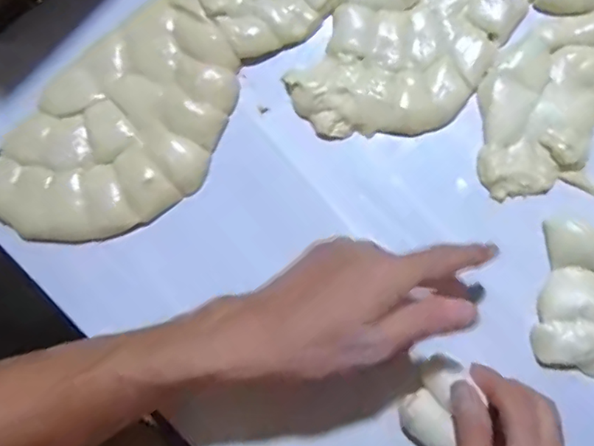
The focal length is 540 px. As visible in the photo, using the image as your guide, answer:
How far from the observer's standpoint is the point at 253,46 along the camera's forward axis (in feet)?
1.409

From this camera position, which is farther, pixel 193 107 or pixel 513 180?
pixel 193 107

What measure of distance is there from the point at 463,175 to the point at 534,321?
0.117m

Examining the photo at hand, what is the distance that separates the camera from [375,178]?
424 millimetres

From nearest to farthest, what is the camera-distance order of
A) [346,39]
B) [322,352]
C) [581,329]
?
[322,352] → [581,329] → [346,39]

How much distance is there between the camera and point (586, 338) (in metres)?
0.363

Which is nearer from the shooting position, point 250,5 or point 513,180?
point 513,180

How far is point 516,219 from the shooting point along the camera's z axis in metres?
0.392

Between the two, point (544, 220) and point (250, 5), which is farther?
point (250, 5)

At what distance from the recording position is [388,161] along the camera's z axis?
41.8cm

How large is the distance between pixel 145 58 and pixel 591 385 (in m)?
0.420

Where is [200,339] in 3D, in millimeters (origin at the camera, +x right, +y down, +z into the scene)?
(-50, 61, 316)

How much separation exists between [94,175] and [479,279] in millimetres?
300

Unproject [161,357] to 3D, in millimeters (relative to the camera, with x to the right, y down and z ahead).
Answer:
(-70, 70, 316)

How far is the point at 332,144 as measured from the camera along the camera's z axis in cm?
42.3

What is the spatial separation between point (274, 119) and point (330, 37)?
8.1 cm

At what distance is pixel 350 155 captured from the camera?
42.2 centimetres

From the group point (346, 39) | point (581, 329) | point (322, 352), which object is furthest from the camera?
point (346, 39)

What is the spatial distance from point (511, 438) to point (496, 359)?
0.065m

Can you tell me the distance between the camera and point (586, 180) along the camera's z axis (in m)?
0.381

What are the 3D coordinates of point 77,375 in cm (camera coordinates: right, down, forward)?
(-11.3, 7.8, 32.0)

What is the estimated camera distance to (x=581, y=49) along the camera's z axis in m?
0.381
